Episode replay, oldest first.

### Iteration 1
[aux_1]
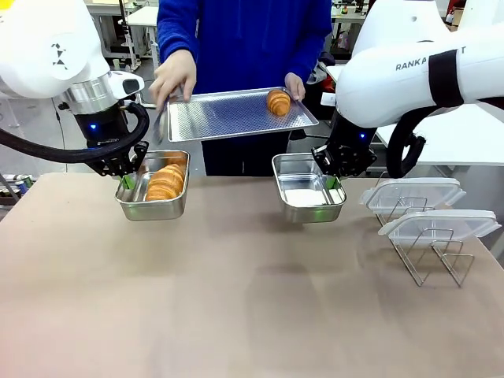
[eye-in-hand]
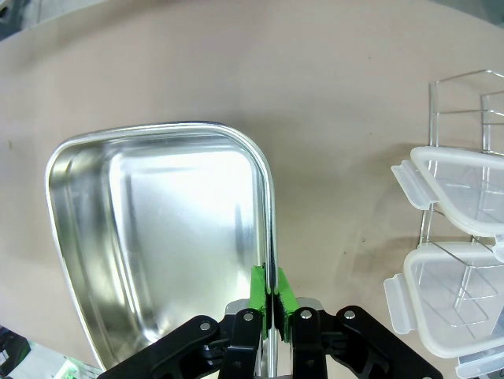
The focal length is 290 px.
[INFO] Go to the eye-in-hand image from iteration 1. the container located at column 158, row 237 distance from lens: 30 cm

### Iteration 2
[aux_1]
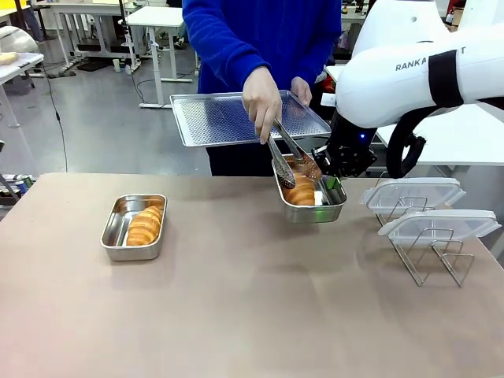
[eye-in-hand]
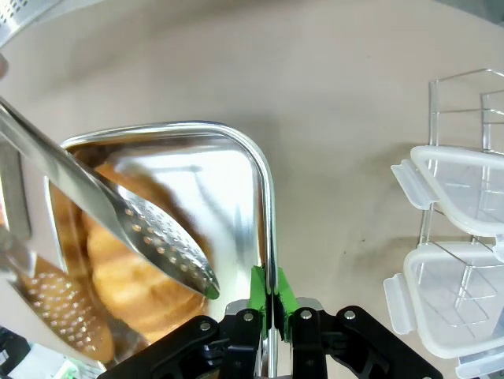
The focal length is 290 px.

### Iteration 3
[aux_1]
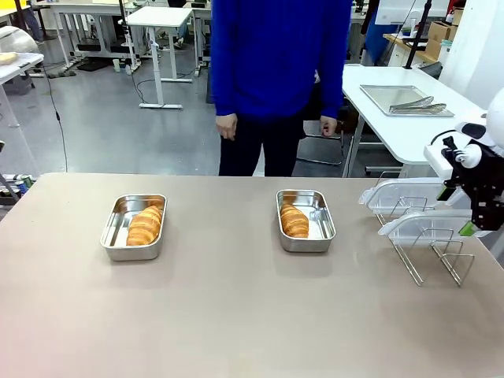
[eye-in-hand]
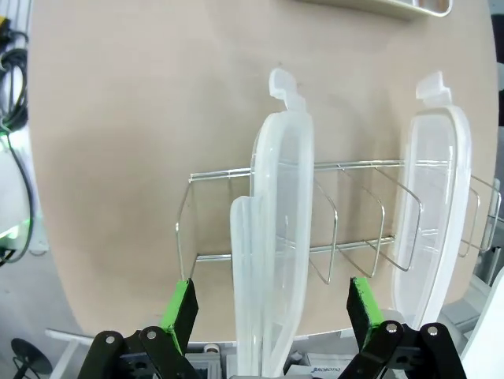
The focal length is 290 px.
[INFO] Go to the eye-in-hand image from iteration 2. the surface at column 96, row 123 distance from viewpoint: 32 cm
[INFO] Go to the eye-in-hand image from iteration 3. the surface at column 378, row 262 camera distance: 32 cm
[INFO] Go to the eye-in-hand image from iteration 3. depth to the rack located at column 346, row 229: 30 cm
